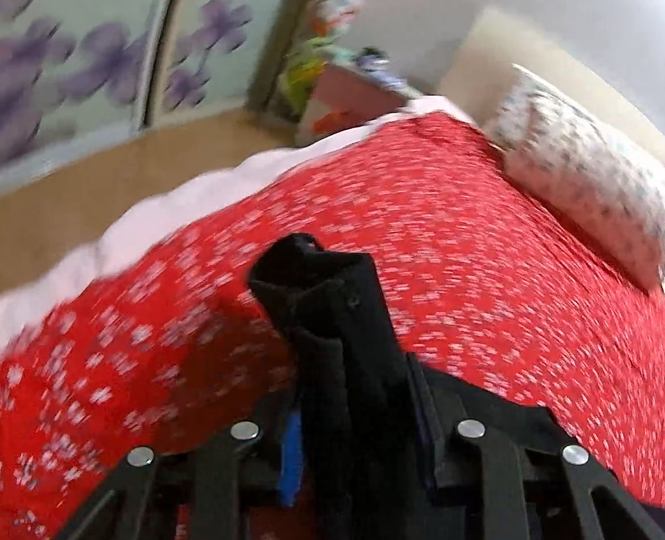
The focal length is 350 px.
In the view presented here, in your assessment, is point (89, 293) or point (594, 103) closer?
point (89, 293)

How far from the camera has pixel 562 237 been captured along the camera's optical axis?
0.771m

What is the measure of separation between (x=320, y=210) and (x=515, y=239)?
432 mm

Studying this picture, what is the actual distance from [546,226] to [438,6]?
1293 millimetres

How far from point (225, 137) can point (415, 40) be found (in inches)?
40.77

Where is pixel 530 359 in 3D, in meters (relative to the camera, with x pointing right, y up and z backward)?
(0.244, -0.111, -0.377)

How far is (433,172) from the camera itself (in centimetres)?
68.9

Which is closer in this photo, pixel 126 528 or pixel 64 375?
pixel 126 528

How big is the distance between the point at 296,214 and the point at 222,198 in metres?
0.086

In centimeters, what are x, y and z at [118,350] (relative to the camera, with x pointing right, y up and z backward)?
(-13.7, -5.0, -18.9)

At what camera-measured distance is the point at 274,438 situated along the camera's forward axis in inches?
2.80

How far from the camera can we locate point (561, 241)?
75.2 cm

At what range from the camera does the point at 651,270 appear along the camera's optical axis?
0.782 metres

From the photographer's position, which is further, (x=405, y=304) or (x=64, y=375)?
(x=405, y=304)

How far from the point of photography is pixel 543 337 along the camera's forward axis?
1.392 feet

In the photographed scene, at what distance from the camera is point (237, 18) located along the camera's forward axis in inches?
49.12

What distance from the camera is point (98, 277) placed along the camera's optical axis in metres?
0.212

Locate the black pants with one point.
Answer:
(337, 337)
